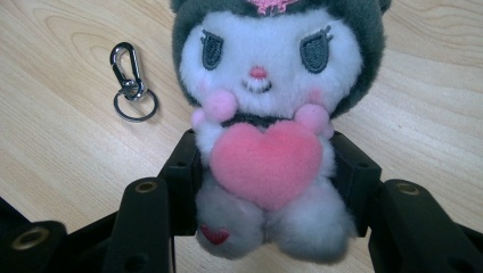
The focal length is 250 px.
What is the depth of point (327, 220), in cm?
7.1
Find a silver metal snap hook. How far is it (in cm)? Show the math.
Position in the image: (134, 89)
Opposite edges: (112, 50), (143, 120)
Size in pixels = √((143 − 112)² + (120 − 50)²) = 77 px
True size ≈ 5.9 cm
Depth = focal length × true size ÷ size in pixels = 250 × 5.9 ÷ 77 = 19.2 cm
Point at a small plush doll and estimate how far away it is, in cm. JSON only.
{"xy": [277, 58], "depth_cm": 7.3}
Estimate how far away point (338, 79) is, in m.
0.076
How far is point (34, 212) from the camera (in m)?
0.189
